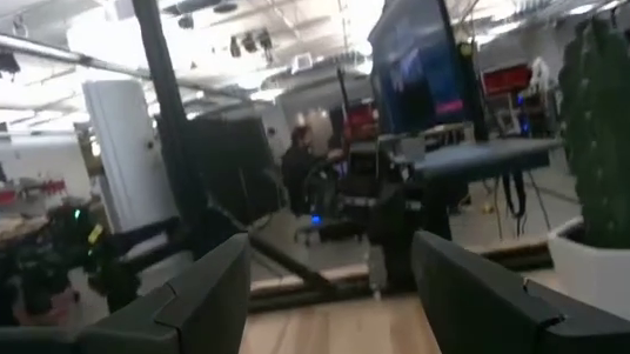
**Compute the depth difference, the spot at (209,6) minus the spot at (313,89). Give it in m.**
-1.02

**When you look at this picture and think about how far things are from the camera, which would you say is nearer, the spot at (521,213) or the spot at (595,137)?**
spot at (595,137)

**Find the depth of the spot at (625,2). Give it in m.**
4.59

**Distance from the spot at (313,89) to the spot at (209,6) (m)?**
1.63

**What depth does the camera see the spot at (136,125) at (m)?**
4.11

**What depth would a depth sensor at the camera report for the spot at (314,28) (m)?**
4.94

